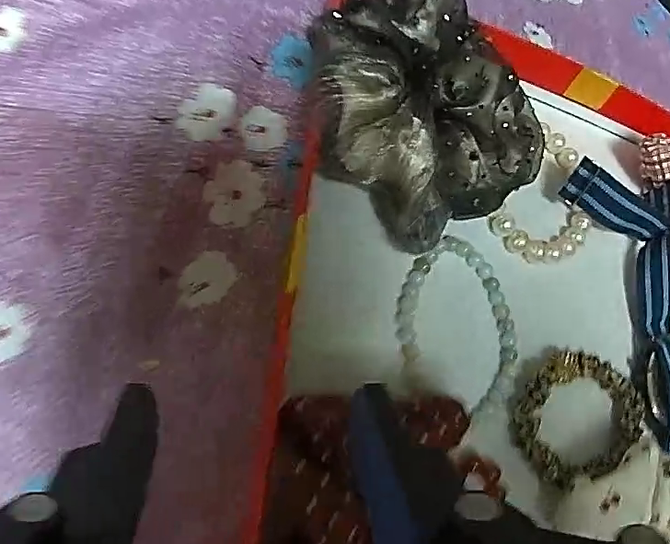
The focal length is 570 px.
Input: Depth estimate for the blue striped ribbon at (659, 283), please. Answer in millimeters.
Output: I'd say 226 mm.
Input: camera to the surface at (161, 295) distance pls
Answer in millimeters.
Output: Approximately 181 mm.
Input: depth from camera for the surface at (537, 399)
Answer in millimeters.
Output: Its depth is about 199 mm.
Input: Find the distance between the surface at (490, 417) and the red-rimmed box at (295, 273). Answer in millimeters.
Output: approx 92 mm
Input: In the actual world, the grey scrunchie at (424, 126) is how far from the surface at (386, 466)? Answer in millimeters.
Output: Estimated: 125 mm.
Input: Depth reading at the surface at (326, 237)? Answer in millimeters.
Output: It's roughly 204 mm from the lens.
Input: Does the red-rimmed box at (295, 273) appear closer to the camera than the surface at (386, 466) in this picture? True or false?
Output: false
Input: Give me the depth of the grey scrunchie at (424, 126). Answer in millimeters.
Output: 187 mm or so.
